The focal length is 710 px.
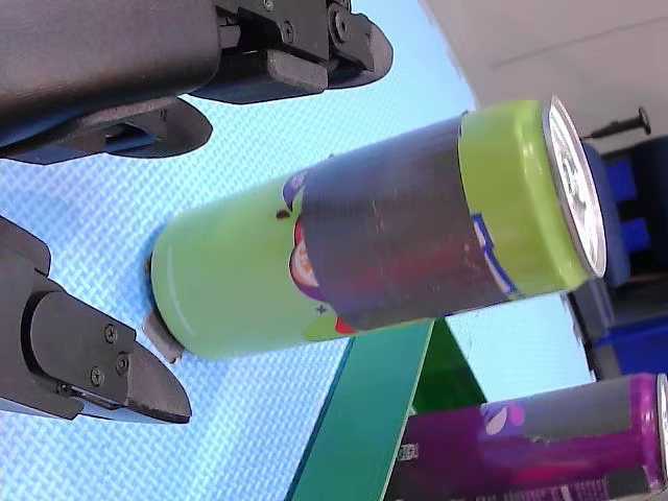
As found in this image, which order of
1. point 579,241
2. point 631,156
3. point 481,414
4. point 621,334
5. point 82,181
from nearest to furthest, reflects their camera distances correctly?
point 579,241, point 82,181, point 481,414, point 631,156, point 621,334

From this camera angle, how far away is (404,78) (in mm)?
473

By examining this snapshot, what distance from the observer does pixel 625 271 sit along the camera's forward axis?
1942 millimetres

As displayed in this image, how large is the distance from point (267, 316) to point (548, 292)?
84 mm

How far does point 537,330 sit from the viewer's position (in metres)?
0.594

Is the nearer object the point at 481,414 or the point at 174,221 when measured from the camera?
the point at 174,221

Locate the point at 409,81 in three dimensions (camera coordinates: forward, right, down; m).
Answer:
(0.478, 0.089, -0.146)

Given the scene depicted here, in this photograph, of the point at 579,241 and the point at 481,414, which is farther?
the point at 481,414

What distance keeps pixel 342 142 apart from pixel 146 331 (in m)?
0.185

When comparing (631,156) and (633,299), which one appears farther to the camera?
(633,299)

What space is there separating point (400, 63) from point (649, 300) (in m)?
2.717

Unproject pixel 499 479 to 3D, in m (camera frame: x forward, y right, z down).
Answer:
(0.280, 0.092, 0.083)

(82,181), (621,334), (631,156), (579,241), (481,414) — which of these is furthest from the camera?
(621,334)

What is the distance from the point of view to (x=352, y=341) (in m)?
0.336

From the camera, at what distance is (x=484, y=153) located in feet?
0.554

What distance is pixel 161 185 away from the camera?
0.253m

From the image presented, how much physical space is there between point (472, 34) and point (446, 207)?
2.302 metres

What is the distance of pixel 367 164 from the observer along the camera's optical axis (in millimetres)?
191

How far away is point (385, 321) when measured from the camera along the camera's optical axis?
0.202 metres

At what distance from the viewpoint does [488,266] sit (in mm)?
173

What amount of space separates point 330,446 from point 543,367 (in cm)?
36.9

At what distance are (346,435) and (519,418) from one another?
76 millimetres

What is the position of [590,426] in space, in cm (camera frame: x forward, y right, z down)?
(25.8, 12.5, 5.7)
